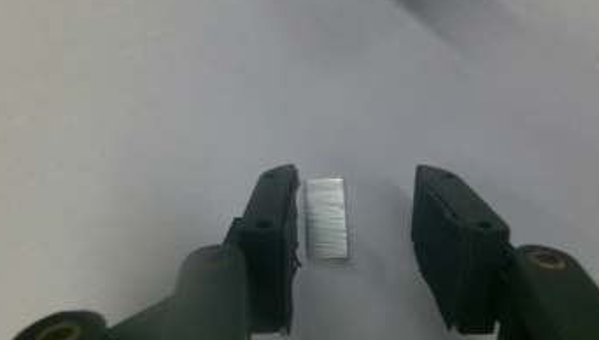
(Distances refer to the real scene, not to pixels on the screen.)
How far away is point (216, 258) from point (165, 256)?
0.066 metres

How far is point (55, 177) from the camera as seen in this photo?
0.458 feet

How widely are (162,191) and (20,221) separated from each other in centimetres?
5.1

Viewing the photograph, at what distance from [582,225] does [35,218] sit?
18.0cm

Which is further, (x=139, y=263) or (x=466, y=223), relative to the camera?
(x=139, y=263)

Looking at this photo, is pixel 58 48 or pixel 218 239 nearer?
pixel 218 239

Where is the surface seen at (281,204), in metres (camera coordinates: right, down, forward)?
(-0.004, 0.007, 0.080)

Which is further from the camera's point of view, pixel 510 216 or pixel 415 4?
pixel 415 4

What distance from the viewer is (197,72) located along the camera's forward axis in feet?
0.469

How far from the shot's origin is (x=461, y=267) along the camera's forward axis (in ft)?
0.225

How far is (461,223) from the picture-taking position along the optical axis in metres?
0.070

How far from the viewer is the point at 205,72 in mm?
142

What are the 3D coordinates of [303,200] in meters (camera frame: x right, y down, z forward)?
(0.002, 0.010, 0.123)

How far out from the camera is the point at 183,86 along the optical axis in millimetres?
142

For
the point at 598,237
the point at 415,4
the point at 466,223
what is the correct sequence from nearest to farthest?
the point at 466,223, the point at 598,237, the point at 415,4

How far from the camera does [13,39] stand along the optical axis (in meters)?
0.158

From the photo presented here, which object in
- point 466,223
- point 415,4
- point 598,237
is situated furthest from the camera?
point 415,4

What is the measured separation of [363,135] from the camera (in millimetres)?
128

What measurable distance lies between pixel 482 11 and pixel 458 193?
88 millimetres

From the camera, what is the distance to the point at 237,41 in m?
0.144

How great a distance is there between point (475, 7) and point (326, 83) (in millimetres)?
61

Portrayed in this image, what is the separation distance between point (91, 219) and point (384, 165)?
10.1 cm

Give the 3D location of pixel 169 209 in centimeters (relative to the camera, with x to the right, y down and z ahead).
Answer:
(-4.4, 1.3, 13.1)
